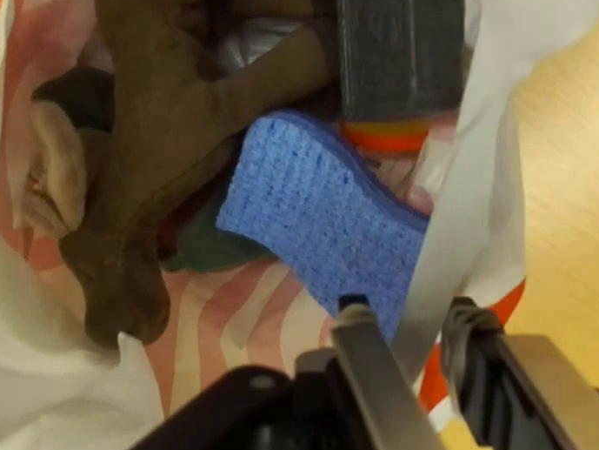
Q1. what is distance of the dark grey block located at [403, 29] to the camera
A. 13 cm
B. 26 cm
A1. B

Q2. does the orange strip located at [389, 137] exceed 20 cm in distance from the camera
A. Yes
B. No
A2. A

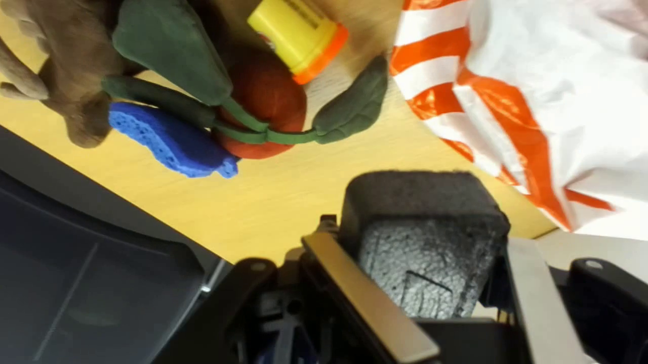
Q3. what is distance of the turnip plush toy located at [268, 98] to the camera
A. 27 cm
B. 17 cm
A3. A

Q4. does pixel [615, 241] exceed 20 cm in distance from the camera
A. No
B. Yes
A4. B

